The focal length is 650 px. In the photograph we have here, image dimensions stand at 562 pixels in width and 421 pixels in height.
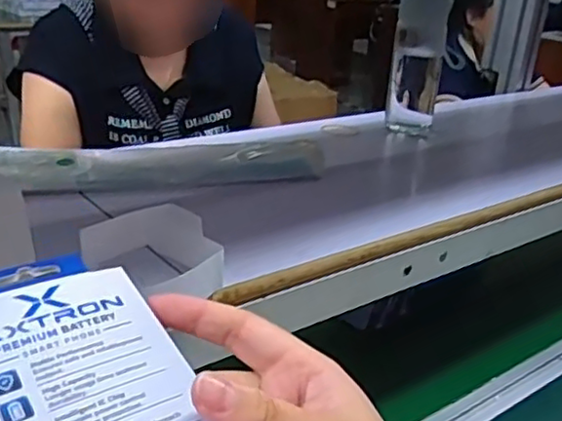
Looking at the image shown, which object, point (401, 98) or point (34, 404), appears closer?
point (34, 404)

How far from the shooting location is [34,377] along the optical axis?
0.775ft

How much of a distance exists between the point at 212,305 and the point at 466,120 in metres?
0.942

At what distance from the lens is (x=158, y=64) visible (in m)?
1.133

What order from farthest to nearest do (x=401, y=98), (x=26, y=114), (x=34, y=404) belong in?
(x=26, y=114)
(x=401, y=98)
(x=34, y=404)

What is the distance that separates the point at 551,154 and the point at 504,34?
216 mm

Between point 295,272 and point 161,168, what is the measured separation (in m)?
0.202

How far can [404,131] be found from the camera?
804 millimetres

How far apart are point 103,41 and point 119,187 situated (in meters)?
0.596

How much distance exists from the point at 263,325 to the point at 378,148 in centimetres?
55.1

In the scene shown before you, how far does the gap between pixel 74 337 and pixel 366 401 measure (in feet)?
0.393

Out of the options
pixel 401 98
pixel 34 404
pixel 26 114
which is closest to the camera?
pixel 34 404

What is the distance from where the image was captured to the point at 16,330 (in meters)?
0.253

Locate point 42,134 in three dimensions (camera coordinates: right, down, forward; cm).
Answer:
(-37.2, -11.5, 104.7)

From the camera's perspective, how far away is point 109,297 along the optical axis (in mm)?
275

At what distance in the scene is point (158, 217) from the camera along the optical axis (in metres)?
0.476

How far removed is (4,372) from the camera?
0.237 metres

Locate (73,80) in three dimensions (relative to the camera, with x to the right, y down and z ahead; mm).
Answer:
(-328, -204, 1068)

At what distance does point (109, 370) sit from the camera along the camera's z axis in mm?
243

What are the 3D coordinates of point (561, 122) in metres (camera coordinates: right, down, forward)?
(0.468, -0.146, 1.083)

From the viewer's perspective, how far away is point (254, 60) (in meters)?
1.234
